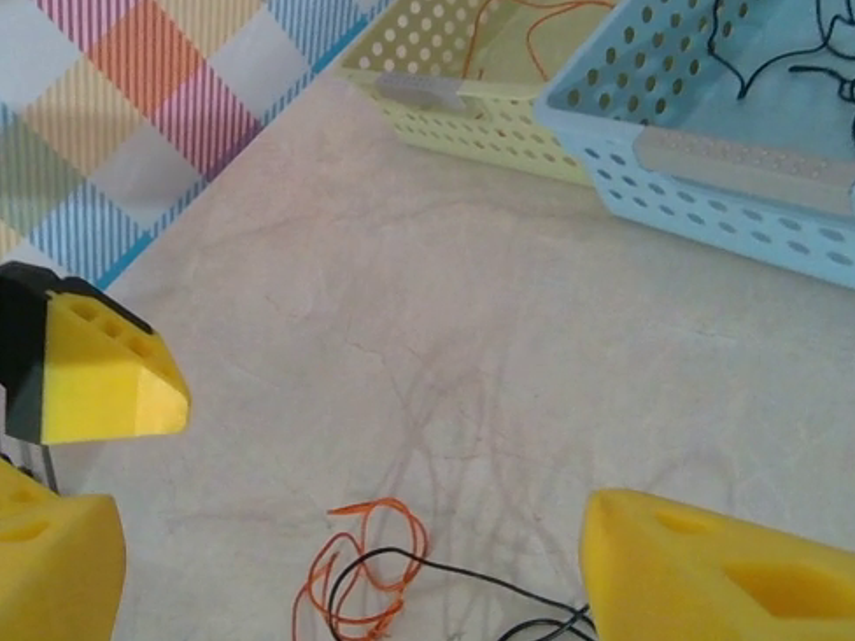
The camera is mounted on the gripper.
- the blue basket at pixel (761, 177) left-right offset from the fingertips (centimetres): right by 14.1
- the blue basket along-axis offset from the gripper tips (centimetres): 15.4
